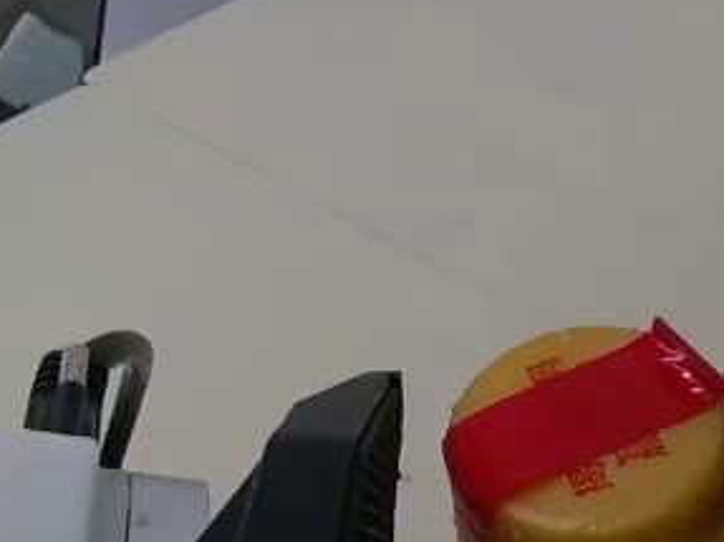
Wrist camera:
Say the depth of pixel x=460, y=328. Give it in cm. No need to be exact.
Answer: About 41 centimetres
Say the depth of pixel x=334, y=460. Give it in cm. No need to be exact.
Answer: About 8 centimetres
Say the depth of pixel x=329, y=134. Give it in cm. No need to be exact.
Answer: About 56 centimetres
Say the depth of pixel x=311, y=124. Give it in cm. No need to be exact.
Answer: About 57 centimetres
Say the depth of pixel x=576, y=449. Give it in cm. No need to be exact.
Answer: About 9 centimetres
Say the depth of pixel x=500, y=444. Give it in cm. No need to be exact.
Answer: About 9 centimetres
